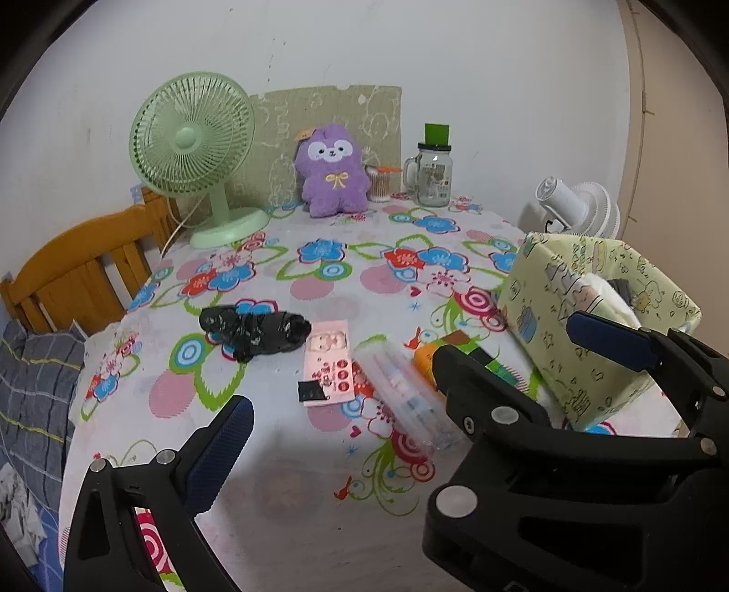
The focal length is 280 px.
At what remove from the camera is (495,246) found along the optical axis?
16.30 inches

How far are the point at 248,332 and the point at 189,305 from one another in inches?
5.69

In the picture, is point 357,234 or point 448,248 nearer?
point 448,248

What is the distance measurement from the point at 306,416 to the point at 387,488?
0.080 m

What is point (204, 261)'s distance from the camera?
0.407 meters

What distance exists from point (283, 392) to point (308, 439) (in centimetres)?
4.8

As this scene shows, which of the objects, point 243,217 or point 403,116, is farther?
point 403,116

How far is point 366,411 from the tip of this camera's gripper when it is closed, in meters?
0.079

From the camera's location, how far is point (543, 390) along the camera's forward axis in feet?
0.666

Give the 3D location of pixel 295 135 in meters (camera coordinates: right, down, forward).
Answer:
(-0.160, -0.409, 0.518)

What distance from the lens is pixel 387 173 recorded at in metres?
0.547

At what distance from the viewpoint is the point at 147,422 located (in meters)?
0.180

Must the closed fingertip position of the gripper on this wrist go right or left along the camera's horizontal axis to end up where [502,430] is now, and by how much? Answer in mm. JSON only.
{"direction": "right", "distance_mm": 31}

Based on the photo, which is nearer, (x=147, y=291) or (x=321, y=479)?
(x=321, y=479)

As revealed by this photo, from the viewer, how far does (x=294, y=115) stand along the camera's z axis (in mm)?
486

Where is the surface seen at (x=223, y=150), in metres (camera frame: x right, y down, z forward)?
(-0.220, -0.257, 0.333)

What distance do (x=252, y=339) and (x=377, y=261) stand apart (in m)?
0.205

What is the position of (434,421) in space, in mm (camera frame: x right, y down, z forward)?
(45, 69, 175)

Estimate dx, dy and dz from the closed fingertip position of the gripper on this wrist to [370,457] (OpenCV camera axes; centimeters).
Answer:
(0.2, 5.9, 4.2)

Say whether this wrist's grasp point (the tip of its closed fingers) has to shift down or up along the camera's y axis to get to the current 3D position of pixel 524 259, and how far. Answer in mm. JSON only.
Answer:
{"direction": "up", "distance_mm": 87}

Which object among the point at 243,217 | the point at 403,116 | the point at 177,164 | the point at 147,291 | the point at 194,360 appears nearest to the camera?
the point at 194,360

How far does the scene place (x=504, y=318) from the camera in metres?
0.264

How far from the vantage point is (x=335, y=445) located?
0.180m

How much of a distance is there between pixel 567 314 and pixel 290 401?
0.223m

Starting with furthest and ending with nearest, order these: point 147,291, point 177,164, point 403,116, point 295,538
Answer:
point 403,116
point 147,291
point 177,164
point 295,538

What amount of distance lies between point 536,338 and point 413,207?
1.429ft

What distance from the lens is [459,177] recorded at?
2.204ft
